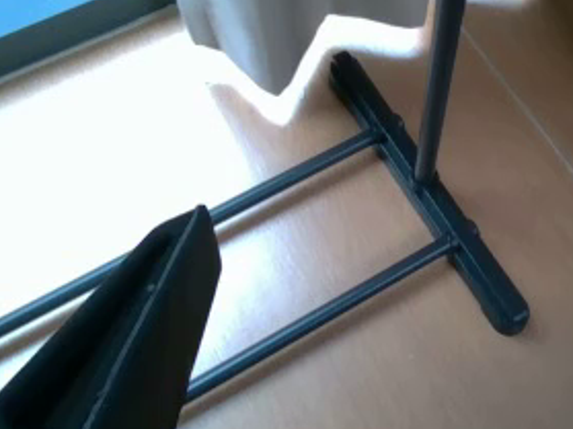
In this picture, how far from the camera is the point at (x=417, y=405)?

around 697 millimetres

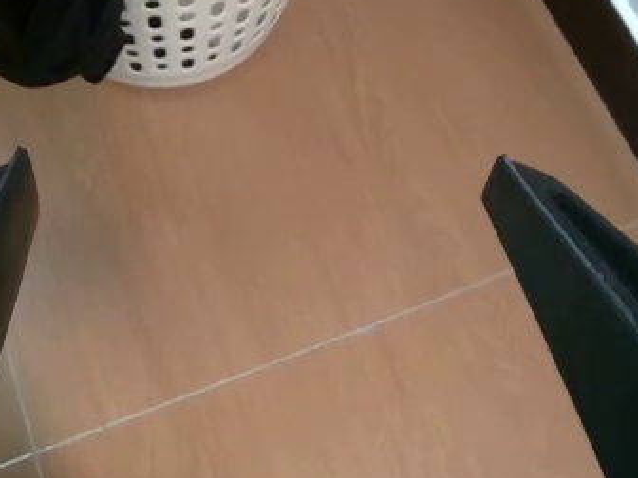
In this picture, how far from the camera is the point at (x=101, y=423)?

around 648 millimetres

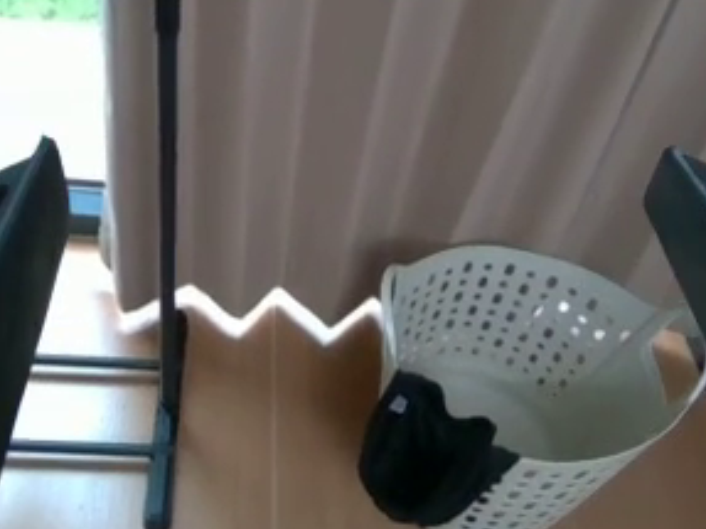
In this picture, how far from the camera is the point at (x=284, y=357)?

around 1432 millimetres

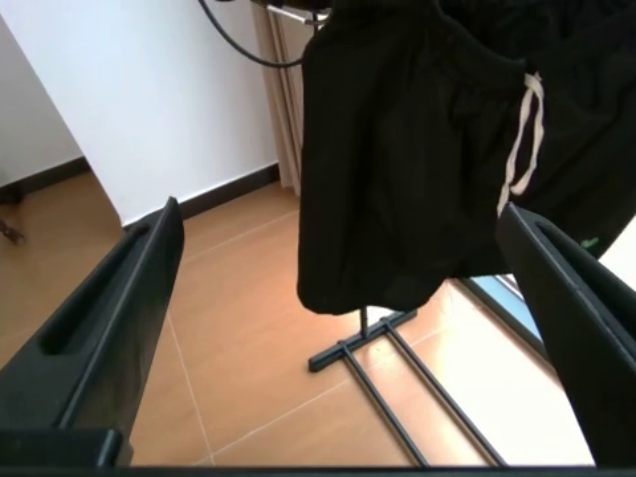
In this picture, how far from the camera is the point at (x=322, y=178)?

around 540 millimetres

